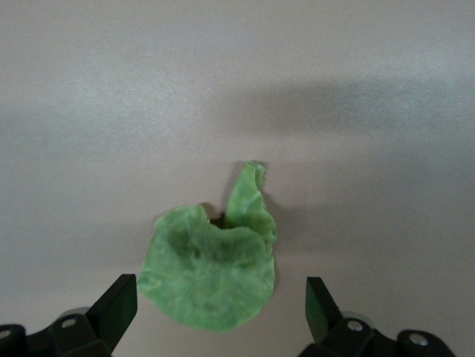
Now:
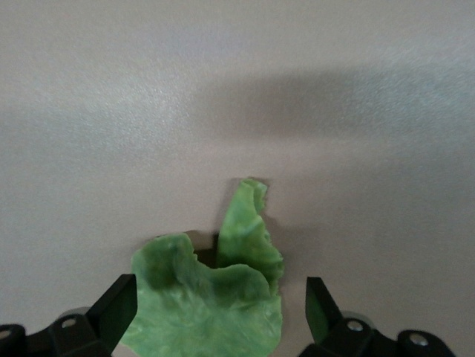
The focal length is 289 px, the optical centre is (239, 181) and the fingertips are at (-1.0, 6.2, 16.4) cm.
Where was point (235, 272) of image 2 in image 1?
[239, 234]
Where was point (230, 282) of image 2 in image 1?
[235, 242]
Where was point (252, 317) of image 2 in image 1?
[251, 273]
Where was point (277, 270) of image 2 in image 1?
[271, 236]
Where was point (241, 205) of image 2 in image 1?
[245, 182]
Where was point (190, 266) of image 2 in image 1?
[202, 230]
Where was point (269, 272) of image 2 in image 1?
[265, 237]
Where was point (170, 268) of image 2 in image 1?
[186, 232]
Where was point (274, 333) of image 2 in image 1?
[268, 286]
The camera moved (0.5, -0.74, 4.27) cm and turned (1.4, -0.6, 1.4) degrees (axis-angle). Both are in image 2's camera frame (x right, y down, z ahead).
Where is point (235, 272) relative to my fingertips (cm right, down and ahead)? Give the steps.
Same point in image 1: (239, 234)
Lens distortion: small
Corrected for the turn = (239, 234) rotated by (-1.4, 0.6, -1.4) degrees = (243, 241)
Shift in y = 241 - 272 = -31 px
Pixels from centre = 241 - 181 = 60 px
Depth = (focal length * move down - pixels from centre * move ahead) / shift = (289 * (-0.74) - 60 * 4.27) / (-31) = (-213.86 - 256.2) / (-31) = -470.06 / (-31) = 15.2 cm
Right of the camera = (x - centre x) * depth / focal length = (235 - 239) * 15.2 / 289 = -0.2 cm
Down from the camera = (y - centre y) * depth / focal length = (272 - 181) * 15.2 / 289 = 4.8 cm
Offset = (right, down, depth) - fingertips = (-0.2, 4.8, 15.2) - (-1.0, 6.2, 16.4) = (0.8, -1.4, -1.2) cm
Between the fingers? maybe
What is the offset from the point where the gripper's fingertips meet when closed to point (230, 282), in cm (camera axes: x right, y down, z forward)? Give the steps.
Same point in image 1: (235, 242)
Lens distortion: small
Corrected for the turn = (235, 242) rotated by (-1.4, 0.6, -1.4) degrees = (240, 249)
Shift in y = 249 - 282 = -33 px
Pixels from centre = 249 - 181 = 68 px
Depth = (focal length * move down - pixels from centre * move ahead) / shift = (289 * (-0.74) - 68 * 4.27) / (-33) = (-213.86 - 290.36) / (-33) = -504.22 / (-33) = 15.3 cm
Right of the camera = (x - centre x) * depth / focal length = (230 - 239) * 15.3 / 289 = -0.5 cm
Down from the camera = (y - centre y) * depth / focal length = (282 - 181) * 15.3 / 289 = 5.3 cm
Offset = (right, down, depth) - fingertips = (-0.5, 5.3, 15.3) - (-1.0, 6.2, 16.4) = (0.5, -0.9, -1.1) cm
Between the fingers? yes
